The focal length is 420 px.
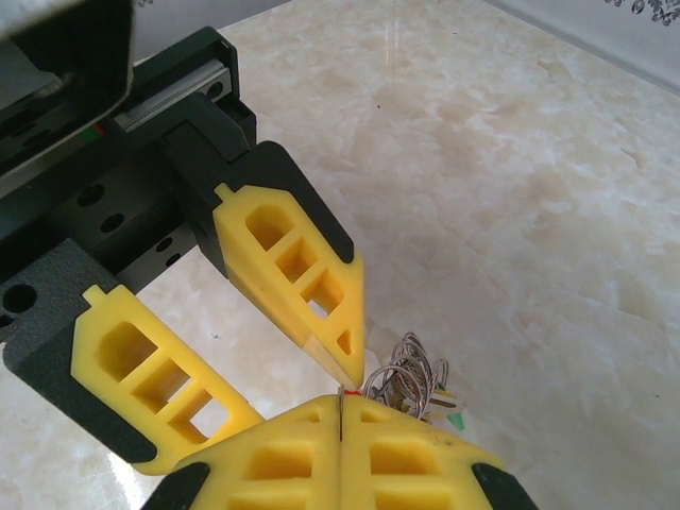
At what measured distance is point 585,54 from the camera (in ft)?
1.622

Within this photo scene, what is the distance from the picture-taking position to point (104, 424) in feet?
0.295

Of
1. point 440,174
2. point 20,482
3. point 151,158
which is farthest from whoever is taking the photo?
point 440,174

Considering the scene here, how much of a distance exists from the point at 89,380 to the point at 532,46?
59.2cm

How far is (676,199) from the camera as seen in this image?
0.367 metres

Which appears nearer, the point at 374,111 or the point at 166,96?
the point at 166,96

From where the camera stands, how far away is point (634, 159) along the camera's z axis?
397mm

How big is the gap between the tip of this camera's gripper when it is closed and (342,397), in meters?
0.008

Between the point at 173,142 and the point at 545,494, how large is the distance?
0.280 metres

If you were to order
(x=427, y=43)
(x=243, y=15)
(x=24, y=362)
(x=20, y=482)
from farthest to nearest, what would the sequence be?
(x=243, y=15) → (x=427, y=43) → (x=20, y=482) → (x=24, y=362)

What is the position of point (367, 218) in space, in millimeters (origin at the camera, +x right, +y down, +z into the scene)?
(24, -37, 381)

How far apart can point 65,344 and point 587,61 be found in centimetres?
58.8

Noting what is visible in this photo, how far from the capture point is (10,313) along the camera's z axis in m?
0.090

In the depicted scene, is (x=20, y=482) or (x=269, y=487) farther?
(x=20, y=482)

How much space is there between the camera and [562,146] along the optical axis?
0.414 meters

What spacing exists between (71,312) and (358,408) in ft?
0.215

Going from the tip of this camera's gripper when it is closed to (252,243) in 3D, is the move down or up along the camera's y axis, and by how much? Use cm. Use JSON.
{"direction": "up", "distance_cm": 3.9}

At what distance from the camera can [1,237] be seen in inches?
3.41

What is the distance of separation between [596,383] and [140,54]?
69.2cm

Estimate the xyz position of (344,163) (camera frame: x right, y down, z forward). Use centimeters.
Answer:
(0.5, -9.7, 42.3)

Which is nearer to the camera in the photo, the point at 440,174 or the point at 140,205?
the point at 140,205

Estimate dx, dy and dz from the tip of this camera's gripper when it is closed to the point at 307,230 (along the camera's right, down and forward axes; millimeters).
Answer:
(-10, -43, 21)

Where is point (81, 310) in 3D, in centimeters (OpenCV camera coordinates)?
(-5.7, 1.1, 9.1)

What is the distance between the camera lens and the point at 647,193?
37.3cm

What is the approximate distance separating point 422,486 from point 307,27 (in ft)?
2.082

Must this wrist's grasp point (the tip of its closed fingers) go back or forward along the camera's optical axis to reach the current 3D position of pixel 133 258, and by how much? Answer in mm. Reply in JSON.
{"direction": "forward", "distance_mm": 39}

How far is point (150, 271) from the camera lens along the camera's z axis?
14.4cm
